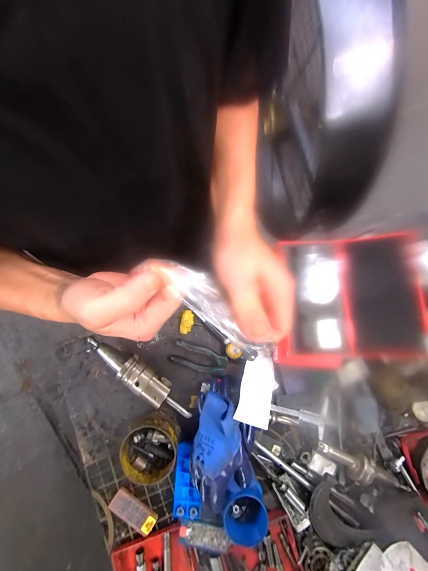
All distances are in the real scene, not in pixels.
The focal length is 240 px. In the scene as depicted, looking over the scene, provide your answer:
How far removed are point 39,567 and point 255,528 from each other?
1.246 m

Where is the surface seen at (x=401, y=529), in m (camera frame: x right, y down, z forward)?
(0.352, 0.458, 0.457)

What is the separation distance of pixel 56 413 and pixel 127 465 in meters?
0.980

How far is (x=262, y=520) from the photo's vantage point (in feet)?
1.535

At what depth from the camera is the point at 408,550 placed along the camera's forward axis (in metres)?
0.440

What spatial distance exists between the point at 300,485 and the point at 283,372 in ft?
0.768

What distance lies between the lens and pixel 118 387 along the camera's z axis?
0.549 metres

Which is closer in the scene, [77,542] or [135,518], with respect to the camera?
[135,518]

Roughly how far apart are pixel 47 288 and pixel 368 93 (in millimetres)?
723

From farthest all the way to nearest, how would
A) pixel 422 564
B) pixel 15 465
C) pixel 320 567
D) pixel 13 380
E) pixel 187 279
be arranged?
1. pixel 13 380
2. pixel 15 465
3. pixel 320 567
4. pixel 422 564
5. pixel 187 279

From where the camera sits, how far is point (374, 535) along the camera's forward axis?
492mm

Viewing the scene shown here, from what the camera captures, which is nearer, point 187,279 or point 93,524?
point 187,279

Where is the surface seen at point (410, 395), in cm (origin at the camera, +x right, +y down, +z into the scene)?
(43.6, 24.4, 53.9)

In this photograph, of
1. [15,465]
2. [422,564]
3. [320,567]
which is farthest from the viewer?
[15,465]

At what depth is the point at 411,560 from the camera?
42.9 centimetres

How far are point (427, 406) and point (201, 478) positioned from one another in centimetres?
51.6

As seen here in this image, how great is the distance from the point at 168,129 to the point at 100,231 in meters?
0.134

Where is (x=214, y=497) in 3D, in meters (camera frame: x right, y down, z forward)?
(0.001, 0.388, 0.447)

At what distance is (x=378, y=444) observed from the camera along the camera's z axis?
1.813 ft

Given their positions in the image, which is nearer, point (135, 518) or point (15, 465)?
point (135, 518)

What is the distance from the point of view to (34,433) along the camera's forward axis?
114.5 centimetres

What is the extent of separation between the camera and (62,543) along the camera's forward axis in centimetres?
108.1

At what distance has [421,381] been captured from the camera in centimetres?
54.0
